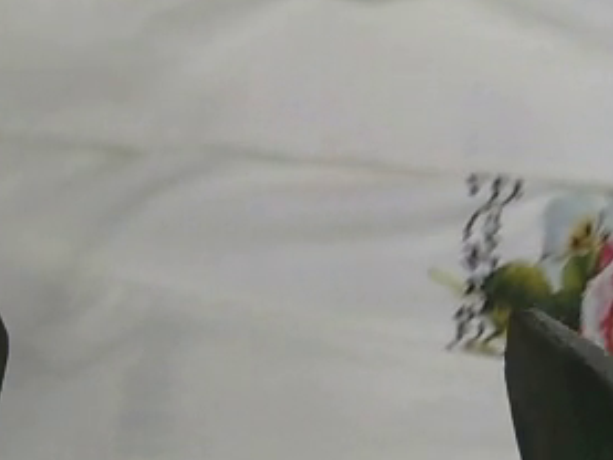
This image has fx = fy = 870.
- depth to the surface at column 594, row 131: 35 cm
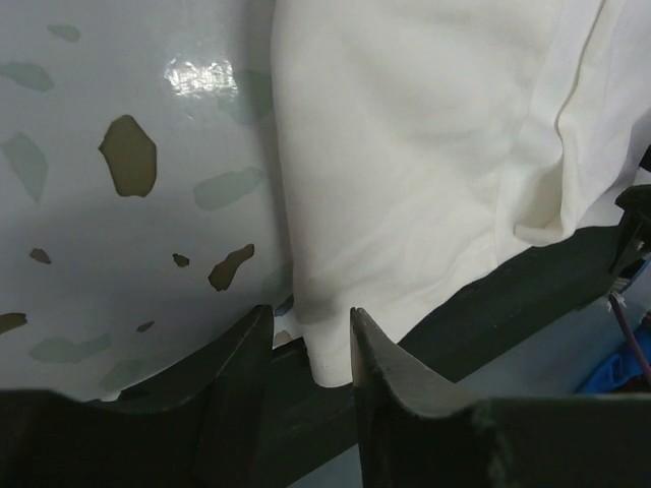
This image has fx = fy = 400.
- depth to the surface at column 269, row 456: 20 cm
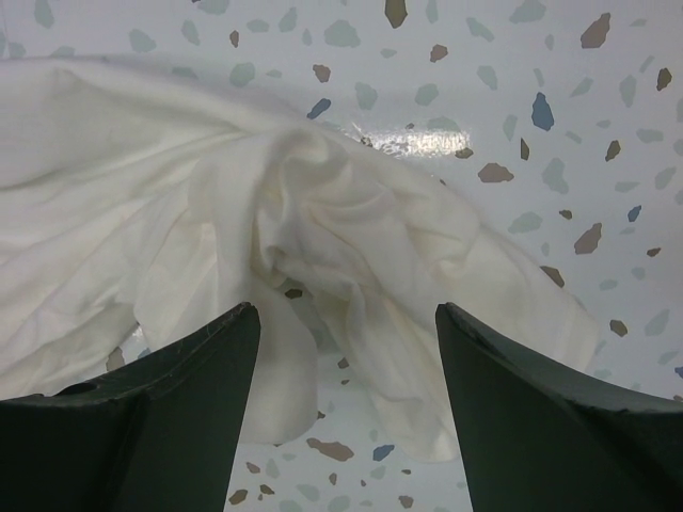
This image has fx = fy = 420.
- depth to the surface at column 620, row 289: 26 cm
